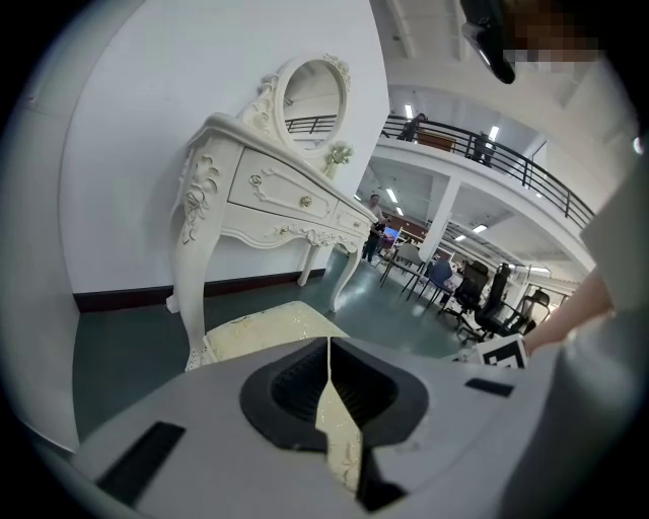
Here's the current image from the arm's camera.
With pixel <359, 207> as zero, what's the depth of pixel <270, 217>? around -34.3 centimeters
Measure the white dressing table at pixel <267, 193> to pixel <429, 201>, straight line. around 500.0 centimeters
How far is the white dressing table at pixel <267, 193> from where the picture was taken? around 32.6 centimeters
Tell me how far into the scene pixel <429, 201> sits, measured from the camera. around 381.8 centimeters
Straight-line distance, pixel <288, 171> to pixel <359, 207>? around 45.6 centimeters
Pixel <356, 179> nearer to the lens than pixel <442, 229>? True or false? true
